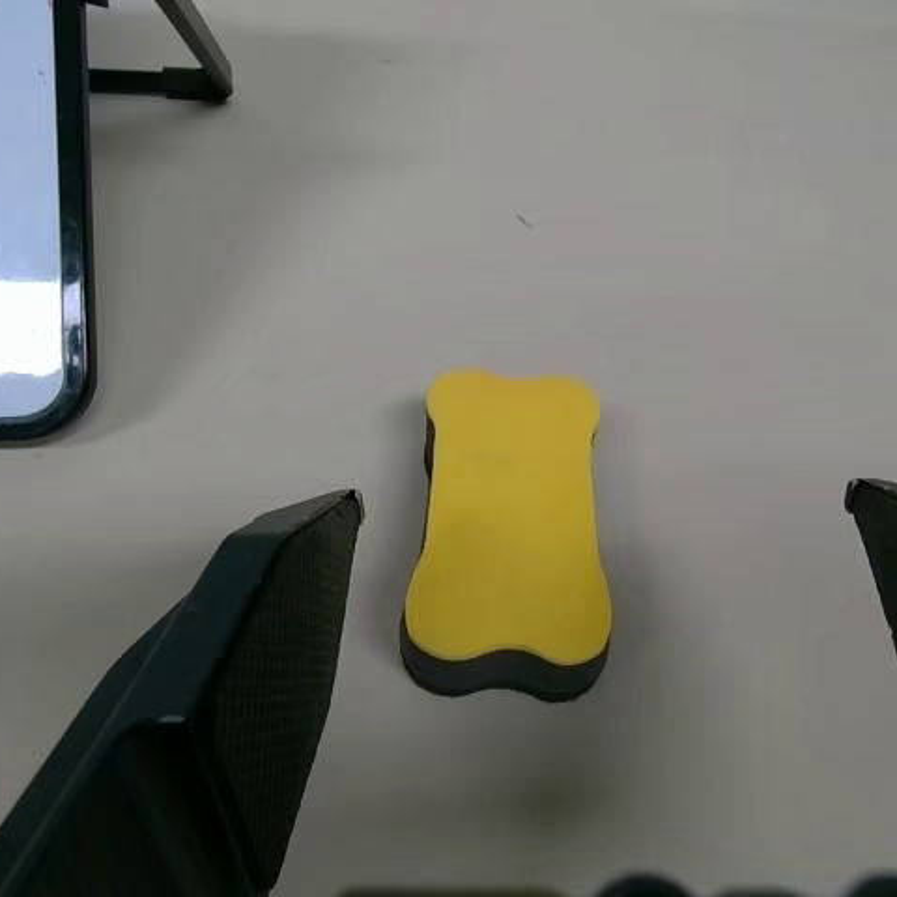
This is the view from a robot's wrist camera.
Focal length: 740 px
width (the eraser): 0.031 m.
